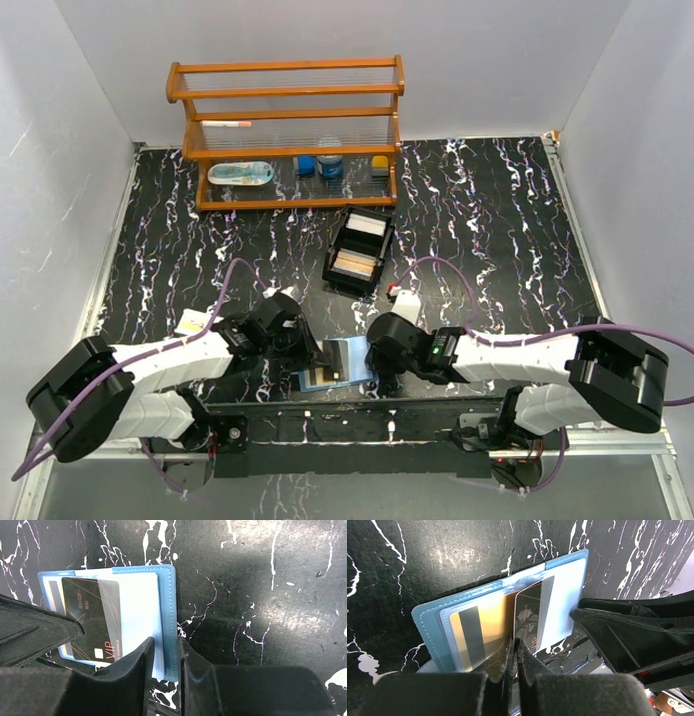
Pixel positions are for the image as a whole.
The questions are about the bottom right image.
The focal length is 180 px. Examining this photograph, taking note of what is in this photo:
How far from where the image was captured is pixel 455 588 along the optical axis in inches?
4.21

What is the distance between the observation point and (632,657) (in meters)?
0.164

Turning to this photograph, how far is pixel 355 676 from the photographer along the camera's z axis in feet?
0.314

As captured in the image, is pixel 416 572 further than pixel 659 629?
No

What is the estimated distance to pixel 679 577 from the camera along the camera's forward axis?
52.4cm

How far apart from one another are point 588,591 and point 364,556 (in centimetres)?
20.5

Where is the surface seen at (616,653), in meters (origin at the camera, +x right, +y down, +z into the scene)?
(0.100, 0.034, 0.177)

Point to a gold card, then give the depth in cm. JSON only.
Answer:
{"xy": [486, 626], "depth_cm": 12.8}

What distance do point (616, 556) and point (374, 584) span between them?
0.239 m

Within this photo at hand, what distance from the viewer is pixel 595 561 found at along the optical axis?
191 mm

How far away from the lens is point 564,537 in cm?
14.3

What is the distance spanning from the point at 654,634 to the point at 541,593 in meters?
0.104

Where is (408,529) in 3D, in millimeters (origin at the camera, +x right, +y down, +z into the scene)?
(-49, -41, 79)

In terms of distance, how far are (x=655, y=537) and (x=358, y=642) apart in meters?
0.362

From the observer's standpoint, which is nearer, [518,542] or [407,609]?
[407,609]

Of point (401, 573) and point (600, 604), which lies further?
point (600, 604)

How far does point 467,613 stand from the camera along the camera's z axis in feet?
0.373

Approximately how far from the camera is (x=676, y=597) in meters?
0.165
